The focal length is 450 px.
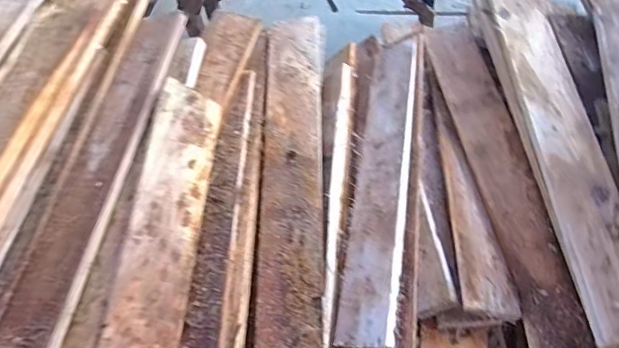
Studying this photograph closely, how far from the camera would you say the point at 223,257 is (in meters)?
0.520

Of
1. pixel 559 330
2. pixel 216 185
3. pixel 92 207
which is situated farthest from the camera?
pixel 216 185

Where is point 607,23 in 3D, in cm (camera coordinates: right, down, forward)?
(38.0, -19.2, 52.3)

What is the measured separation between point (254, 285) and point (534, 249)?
31.2 centimetres

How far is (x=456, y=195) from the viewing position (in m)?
0.531

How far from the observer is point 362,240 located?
1.763ft

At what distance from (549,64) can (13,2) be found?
2.272 feet

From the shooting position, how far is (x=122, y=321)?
45.9 centimetres

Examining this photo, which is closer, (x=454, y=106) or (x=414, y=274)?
(x=414, y=274)

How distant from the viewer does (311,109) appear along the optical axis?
2.021ft

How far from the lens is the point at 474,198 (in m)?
0.530

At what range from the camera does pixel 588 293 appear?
16.03 inches

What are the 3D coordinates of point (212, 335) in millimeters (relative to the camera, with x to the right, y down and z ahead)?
(-95, 162, 479)

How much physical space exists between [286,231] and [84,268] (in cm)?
20.3

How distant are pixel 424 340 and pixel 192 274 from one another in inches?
10.17

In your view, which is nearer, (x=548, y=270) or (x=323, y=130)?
(x=548, y=270)

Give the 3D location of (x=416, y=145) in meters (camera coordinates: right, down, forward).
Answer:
(0.140, -0.036, 0.569)

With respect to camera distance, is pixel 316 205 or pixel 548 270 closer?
pixel 548 270

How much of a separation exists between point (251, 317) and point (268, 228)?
0.101 metres

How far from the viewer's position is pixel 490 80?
1.986 feet

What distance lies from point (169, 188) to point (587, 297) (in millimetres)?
446

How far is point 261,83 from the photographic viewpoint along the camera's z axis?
659 millimetres

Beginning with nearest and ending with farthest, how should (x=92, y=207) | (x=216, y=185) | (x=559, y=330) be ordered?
(x=559, y=330) → (x=92, y=207) → (x=216, y=185)
